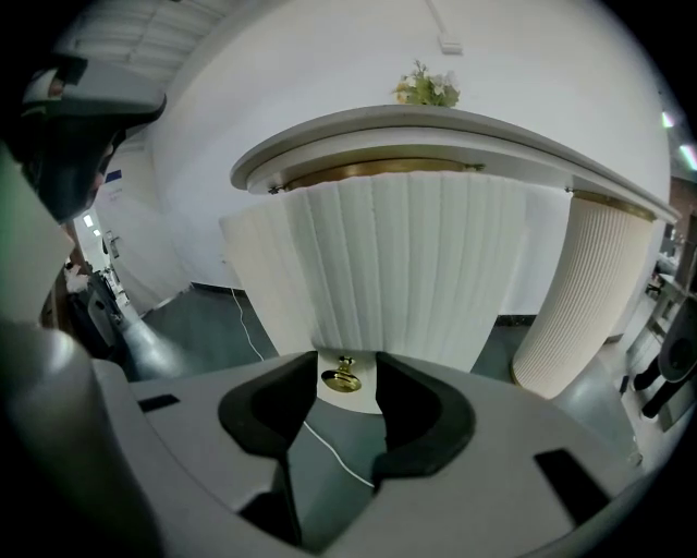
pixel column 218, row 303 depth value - 140.3 cm
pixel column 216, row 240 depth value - 121.1 cm
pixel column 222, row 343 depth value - 94.9 cm
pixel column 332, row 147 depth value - 11.7 cm
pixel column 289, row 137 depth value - 11.4 cm
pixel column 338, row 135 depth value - 11.4 cm
